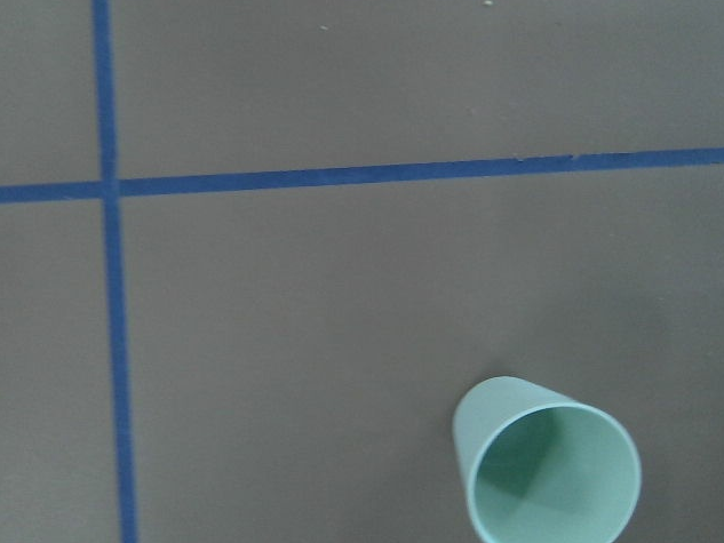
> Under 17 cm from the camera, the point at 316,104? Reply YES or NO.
NO
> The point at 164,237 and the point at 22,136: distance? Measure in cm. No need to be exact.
~9 cm
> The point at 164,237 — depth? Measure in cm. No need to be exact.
~28 cm
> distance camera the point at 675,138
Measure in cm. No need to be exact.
~29 cm
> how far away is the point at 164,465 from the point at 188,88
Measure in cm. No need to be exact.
~20 cm
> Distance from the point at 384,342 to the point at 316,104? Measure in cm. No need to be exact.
~13 cm
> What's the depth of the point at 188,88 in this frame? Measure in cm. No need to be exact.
~27 cm
